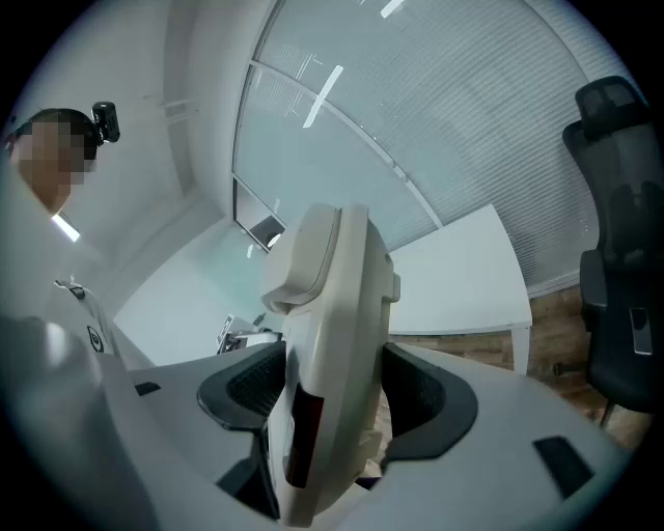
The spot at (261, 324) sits 183.5 centimetres from the camera.
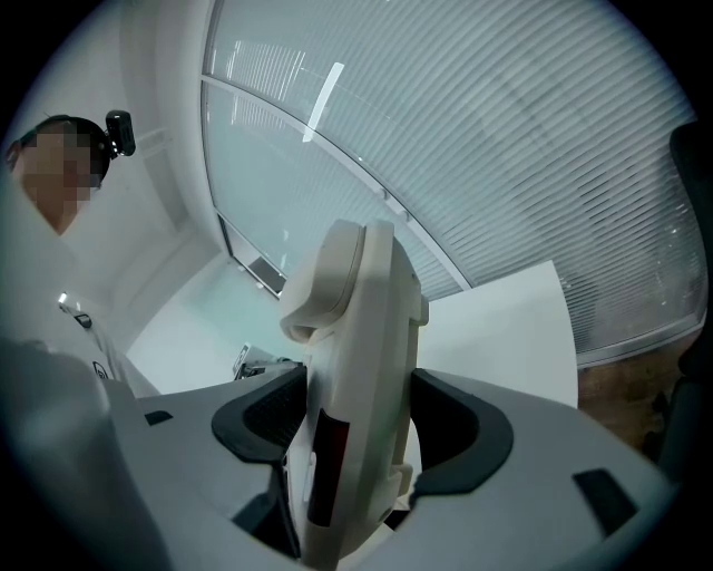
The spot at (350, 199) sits 55.7 centimetres from the camera.
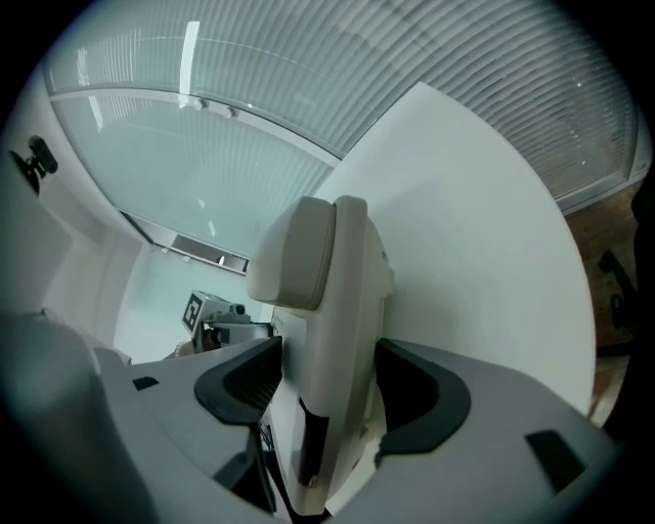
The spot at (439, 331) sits 8.3 centimetres from the camera.
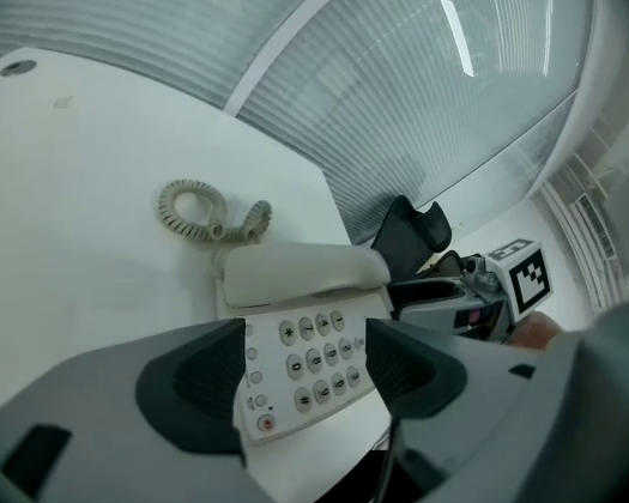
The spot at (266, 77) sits 28.0 centimetres from the camera.
